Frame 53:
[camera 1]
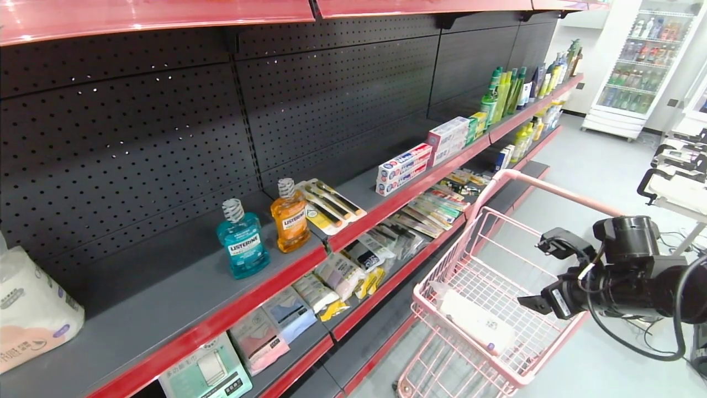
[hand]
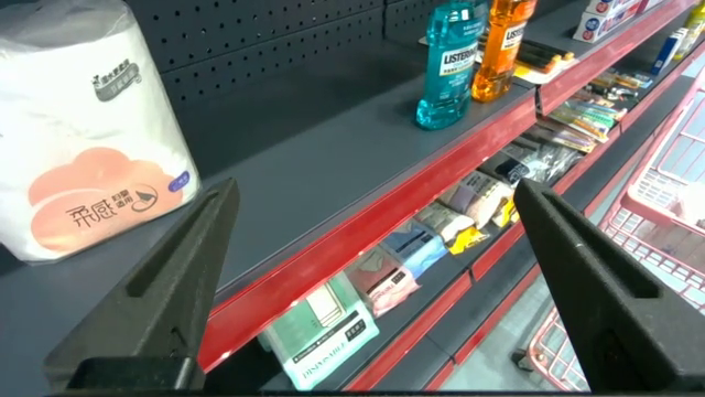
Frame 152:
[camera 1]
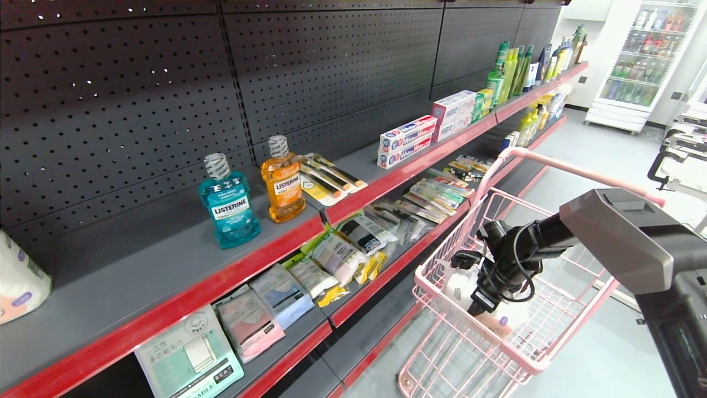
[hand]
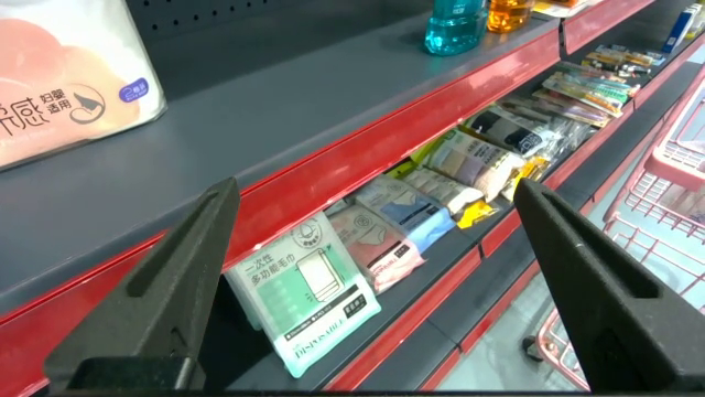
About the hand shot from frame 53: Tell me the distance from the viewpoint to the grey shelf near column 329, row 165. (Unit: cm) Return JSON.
{"result_cm": 39.7}
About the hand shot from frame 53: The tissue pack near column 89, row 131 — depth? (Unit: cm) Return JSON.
{"result_cm": 27.1}
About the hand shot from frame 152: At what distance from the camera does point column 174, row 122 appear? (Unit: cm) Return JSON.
{"result_cm": 29.2}
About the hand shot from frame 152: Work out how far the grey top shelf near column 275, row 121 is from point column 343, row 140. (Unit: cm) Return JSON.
{"result_cm": 5.7}
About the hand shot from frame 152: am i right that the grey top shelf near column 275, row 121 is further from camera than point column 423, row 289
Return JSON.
{"result": false}
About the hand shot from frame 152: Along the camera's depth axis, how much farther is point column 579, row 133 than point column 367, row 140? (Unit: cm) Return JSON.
{"result_cm": 66.0}
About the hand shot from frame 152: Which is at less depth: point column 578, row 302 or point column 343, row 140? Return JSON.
{"result": "point column 578, row 302"}
